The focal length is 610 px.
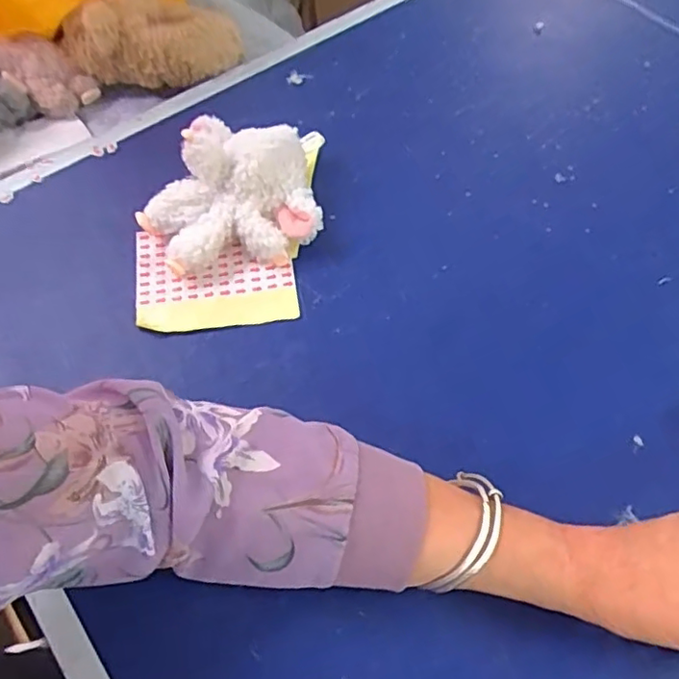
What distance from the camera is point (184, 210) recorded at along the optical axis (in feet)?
1.521

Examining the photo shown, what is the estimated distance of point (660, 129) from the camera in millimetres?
555

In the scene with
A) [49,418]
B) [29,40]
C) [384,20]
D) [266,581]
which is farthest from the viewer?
[384,20]

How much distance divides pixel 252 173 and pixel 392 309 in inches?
5.83

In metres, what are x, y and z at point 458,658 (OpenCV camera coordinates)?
(0.065, 0.174, 0.331)

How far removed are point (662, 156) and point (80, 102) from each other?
1.775 feet

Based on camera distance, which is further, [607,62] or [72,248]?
[607,62]

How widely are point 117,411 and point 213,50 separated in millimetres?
447

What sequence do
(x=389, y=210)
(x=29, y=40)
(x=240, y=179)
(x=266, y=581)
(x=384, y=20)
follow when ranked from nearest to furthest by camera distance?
(x=266, y=581)
(x=240, y=179)
(x=389, y=210)
(x=29, y=40)
(x=384, y=20)

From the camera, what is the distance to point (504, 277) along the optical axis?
47.9 cm

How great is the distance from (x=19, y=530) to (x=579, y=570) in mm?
264

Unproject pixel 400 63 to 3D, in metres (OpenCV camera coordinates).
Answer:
(0.060, -0.271, 0.598)

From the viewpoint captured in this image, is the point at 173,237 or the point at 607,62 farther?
the point at 607,62

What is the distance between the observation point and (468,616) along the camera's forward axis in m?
0.337

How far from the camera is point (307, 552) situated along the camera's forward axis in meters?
0.316

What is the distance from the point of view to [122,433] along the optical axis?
0.307 metres

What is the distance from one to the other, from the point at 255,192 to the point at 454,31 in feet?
1.017

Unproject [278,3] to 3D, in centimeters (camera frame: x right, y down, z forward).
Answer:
(-12.3, -67.8, 122.4)

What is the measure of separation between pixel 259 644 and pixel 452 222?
13.63 inches

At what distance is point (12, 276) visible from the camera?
1.540 ft

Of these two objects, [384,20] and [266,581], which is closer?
[266,581]

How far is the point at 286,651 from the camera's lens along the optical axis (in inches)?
13.29

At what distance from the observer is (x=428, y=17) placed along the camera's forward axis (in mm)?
627
